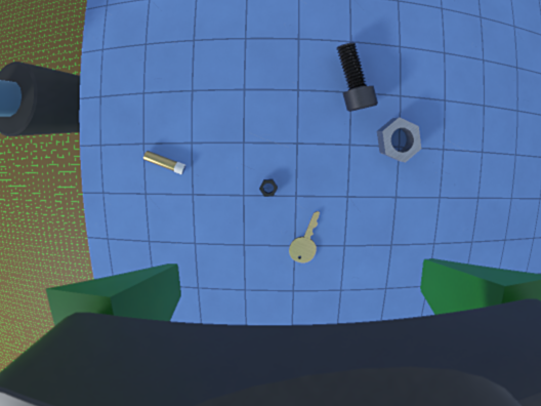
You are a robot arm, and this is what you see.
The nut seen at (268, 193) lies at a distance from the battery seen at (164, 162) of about 10.9 centimetres.
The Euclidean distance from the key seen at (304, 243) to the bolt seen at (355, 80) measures 16.9 centimetres.
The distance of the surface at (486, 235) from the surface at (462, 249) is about 3.6 centimetres.
